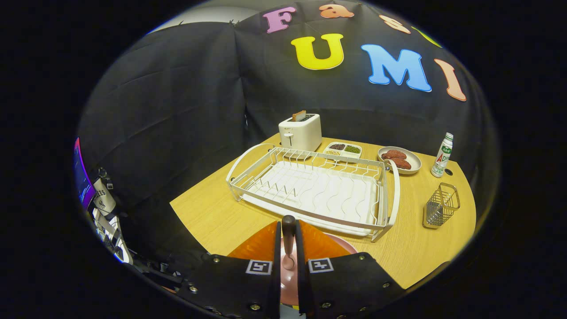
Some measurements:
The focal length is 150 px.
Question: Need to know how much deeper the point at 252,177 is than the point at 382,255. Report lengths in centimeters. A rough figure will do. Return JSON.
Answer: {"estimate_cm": 30}

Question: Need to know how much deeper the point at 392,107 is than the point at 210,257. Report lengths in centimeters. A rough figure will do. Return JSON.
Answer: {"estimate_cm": 47}

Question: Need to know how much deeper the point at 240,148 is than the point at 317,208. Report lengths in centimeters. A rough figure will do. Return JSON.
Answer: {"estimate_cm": 74}

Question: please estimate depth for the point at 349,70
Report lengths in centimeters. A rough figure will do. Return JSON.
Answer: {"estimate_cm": 54}

